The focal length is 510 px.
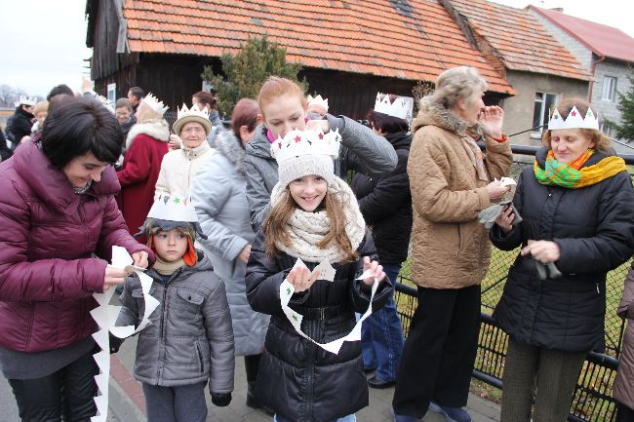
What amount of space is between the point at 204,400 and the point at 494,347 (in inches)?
84.8

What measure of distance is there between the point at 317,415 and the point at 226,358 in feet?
1.99

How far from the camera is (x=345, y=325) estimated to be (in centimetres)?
244

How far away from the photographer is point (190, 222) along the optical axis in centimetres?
269

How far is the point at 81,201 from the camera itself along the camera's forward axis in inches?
91.6

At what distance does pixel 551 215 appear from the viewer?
2.60 metres

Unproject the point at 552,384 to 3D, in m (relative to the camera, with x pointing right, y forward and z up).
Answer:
(1.25, 2.70, -0.92)

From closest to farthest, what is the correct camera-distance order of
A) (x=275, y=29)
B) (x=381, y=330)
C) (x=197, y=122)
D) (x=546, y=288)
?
(x=546, y=288) < (x=381, y=330) < (x=197, y=122) < (x=275, y=29)

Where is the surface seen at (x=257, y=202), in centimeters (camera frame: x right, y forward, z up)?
(-32, 274, 5)

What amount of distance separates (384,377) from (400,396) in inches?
23.4

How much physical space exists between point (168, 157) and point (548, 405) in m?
3.65

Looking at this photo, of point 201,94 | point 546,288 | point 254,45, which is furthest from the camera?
point 254,45

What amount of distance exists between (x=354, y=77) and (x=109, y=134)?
12414 millimetres

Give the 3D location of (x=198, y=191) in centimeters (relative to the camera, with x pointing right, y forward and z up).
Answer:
(-71, 303, 12)

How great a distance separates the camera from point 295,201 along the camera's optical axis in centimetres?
239

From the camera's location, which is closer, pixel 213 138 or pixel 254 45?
pixel 213 138

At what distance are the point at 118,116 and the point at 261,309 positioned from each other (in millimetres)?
5423

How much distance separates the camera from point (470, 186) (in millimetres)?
2912

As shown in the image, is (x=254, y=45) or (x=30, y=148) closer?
(x=30, y=148)

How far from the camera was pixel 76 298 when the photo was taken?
7.56 feet

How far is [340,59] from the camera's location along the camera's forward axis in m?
13.4

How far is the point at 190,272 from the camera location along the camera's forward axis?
2.67 m

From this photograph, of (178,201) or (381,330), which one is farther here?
(381,330)
